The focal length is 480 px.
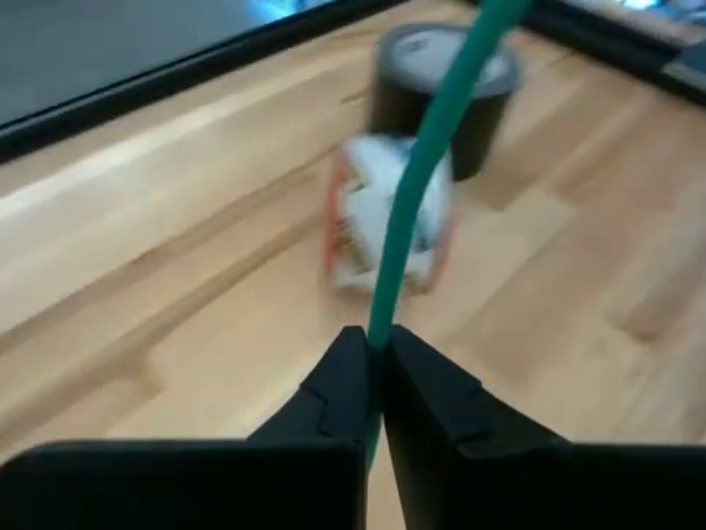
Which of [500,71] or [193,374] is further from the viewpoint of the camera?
[500,71]

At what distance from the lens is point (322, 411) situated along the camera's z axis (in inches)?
2.60

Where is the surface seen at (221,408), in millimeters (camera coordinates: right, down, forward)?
(-68, 74, 241)

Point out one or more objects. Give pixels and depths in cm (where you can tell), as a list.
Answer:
- wooden table [66,280]: 27.6 cm
- green cord [422,162]
- dark round roll [484,124]: 33.8 cm
- red-and-white tape roll [380,220]

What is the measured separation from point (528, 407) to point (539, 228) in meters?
0.142

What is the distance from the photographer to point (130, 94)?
0.380 metres

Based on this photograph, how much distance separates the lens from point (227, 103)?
1.341 feet

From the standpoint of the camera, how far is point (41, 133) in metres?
0.341

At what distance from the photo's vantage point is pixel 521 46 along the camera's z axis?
1.763 feet

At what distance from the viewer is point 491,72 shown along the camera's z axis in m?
0.344

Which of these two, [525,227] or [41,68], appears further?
[41,68]

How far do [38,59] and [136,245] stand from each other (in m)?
2.281

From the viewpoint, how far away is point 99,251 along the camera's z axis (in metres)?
0.293

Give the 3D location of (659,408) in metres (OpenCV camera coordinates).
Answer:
(0.170, 0.080, 0.274)

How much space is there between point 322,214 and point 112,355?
16.4cm

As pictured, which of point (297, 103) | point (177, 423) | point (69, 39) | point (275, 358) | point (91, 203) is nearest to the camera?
point (177, 423)

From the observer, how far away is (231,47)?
43.8 centimetres

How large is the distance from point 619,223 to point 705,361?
4.53 inches
